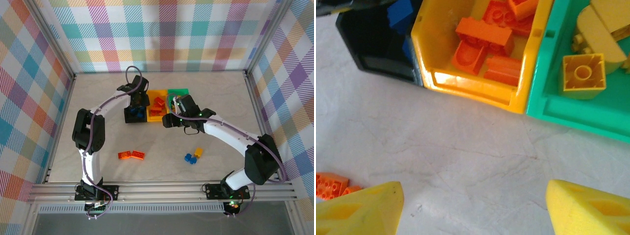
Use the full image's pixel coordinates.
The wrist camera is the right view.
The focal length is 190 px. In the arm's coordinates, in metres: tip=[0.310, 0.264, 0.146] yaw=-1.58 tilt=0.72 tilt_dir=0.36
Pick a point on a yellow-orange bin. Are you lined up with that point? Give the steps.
Yellow-orange bin: pixel (473, 90)
Spot straight below the gripper: (508, 171)
Error right in the picture ≈ -0.029 m
Error up in the picture ≈ 0.086 m
Picture right, in the arm's axes = (cos(yaw), sin(yaw)) = (cos(-1.58), sin(-1.58)) = (-0.009, -1.000)
Picture up, in the arm's axes = (-sin(yaw), cos(yaw)) = (1.000, -0.009)
Move = error right * picture right + error up * picture up = -0.029 * (-0.009, -1.000) + 0.086 * (1.000, -0.009) = (0.086, 0.028) m
Goal = tip + move = (0.310, 0.264) + (0.086, 0.028) = (0.396, 0.292) m
Length of the move = sqrt(0.086^2 + 0.028^2) = 0.090 m
Lined up (within 0.02 m)? 0.090 >= 0.02, so no
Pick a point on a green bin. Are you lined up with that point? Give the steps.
Green bin: pixel (571, 107)
Spot straight below the gripper: (508, 171)
Error right in the picture ≈ 0.061 m
Error up in the picture ≈ 0.057 m
Picture right, in the arm's axes = (cos(yaw), sin(yaw)) = (cos(-1.58), sin(-1.58)) = (-0.009, -1.000)
Picture up, in the arm's axes = (-sin(yaw), cos(yaw)) = (1.000, -0.009)
Move = error right * picture right + error up * picture up = 0.061 * (-0.009, -1.000) + 0.057 * (1.000, -0.009) = (0.056, -0.062) m
Goal = tip + move = (0.310, 0.264) + (0.056, -0.062) = (0.366, 0.202) m
Length of the move = sqrt(0.056^2 + (-0.062)^2) = 0.084 m
Lined up (within 0.02 m)? 0.084 >= 0.02, so no
